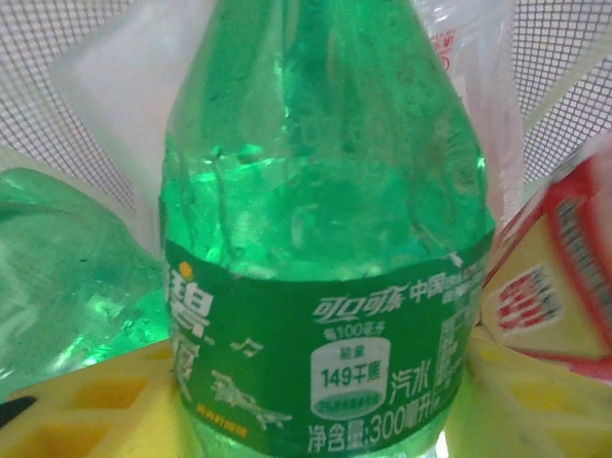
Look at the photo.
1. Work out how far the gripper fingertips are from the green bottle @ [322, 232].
1.9in
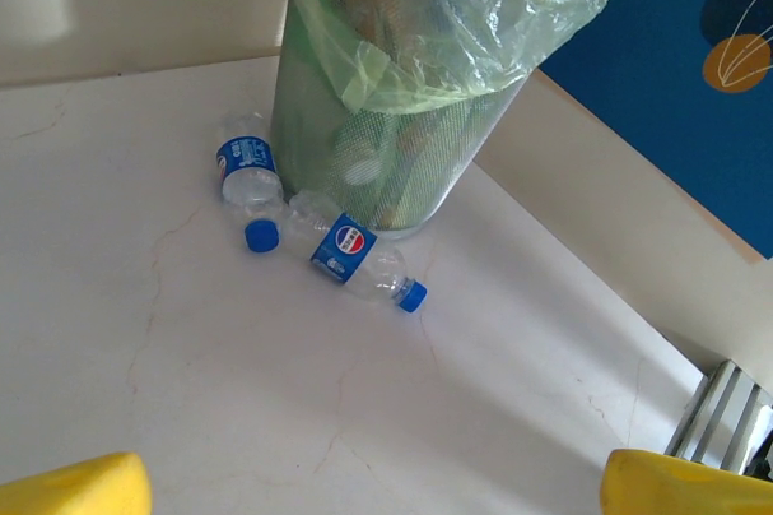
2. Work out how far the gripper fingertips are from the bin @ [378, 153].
15.3in
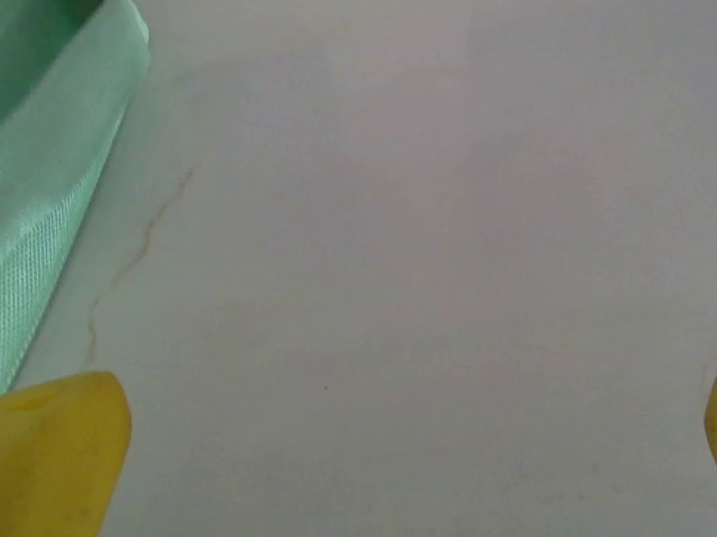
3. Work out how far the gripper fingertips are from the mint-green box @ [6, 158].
5.9in
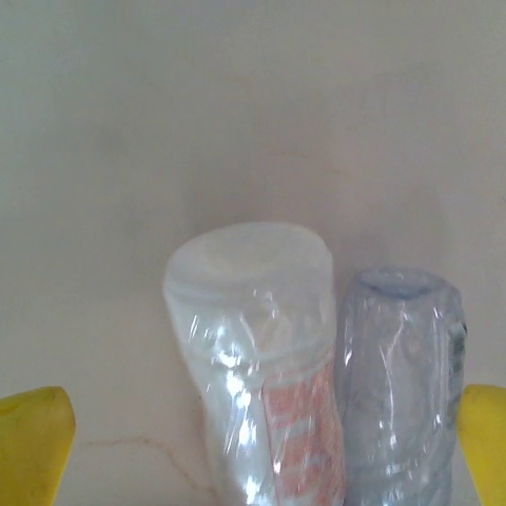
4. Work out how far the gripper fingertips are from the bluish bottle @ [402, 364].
3.4in
